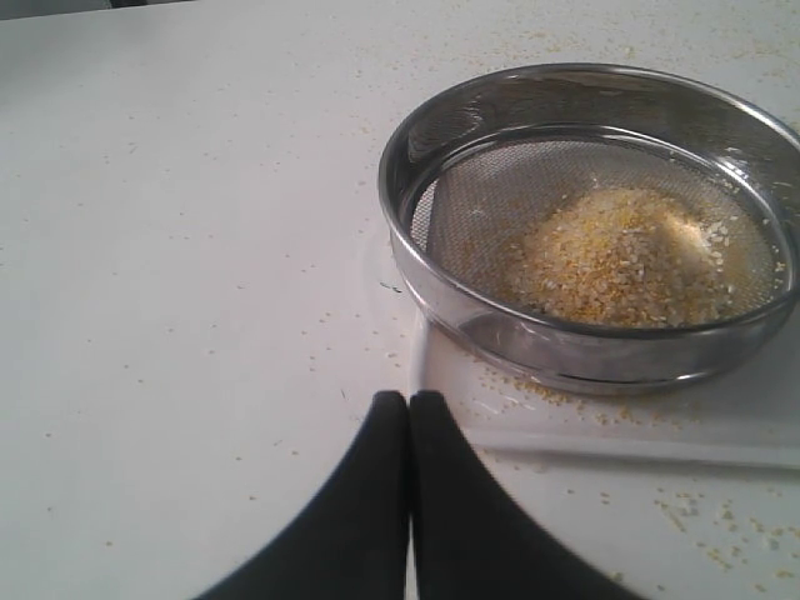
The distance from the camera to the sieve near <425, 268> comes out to 26.0 cm.
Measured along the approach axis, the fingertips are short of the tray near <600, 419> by 12.1 cm.
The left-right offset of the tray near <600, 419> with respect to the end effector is 8.3 cm right.
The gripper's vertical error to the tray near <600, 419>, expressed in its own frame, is 7.7 cm down.
